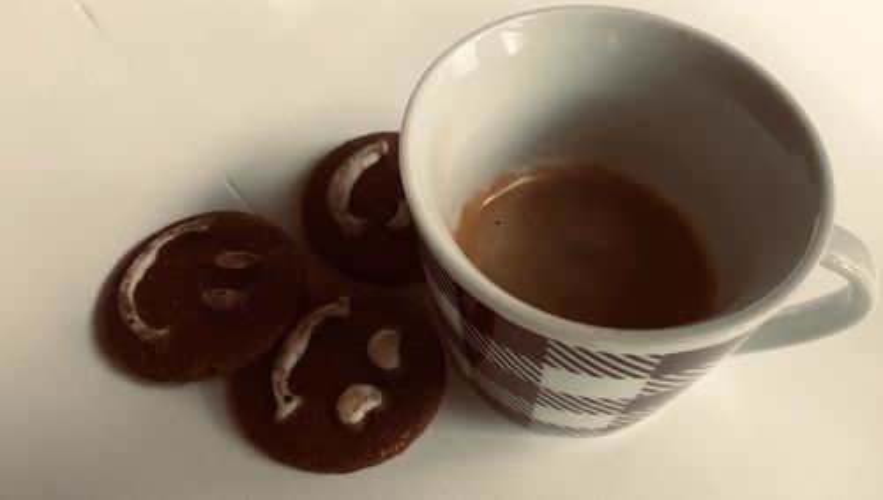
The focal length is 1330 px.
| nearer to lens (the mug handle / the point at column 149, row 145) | The mug handle |
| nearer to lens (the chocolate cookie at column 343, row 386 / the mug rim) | The mug rim |
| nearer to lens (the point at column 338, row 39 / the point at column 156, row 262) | The point at column 156, row 262 |
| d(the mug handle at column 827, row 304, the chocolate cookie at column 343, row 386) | 0.11m |
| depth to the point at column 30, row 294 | 0.32m |
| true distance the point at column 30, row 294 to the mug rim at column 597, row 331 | 0.15m |
